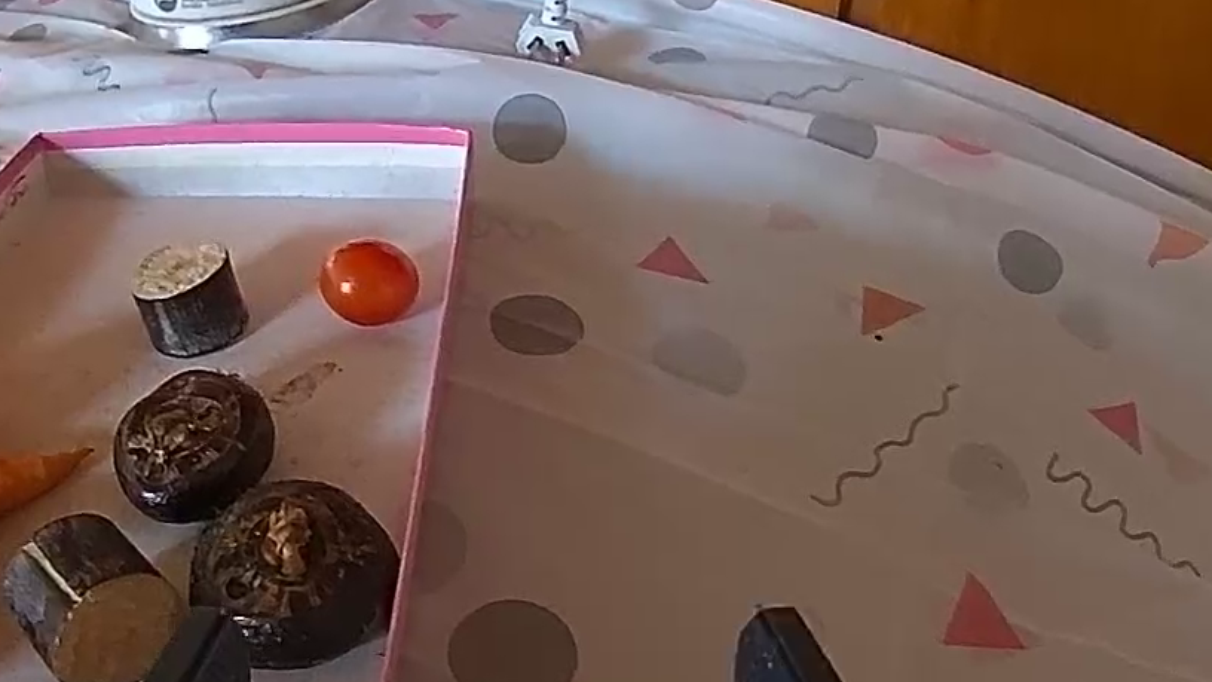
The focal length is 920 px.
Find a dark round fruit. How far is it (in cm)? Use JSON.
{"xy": [299, 568], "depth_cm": 19.5}
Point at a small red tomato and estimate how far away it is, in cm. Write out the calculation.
Position in the image: (364, 280)
Edges: (320, 283), (418, 283)
Span in the image = 418 − 320 = 98 px
Physical span ≈ 3.1 cm
Distance from the camera = focal length × physical span / span in the image = 920 × 3.1 / 98 = 29.1 cm
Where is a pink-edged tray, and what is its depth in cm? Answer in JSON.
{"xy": [27, 286], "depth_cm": 30.9}
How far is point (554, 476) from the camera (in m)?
0.254
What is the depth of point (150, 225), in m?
0.338
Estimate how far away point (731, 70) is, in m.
0.448
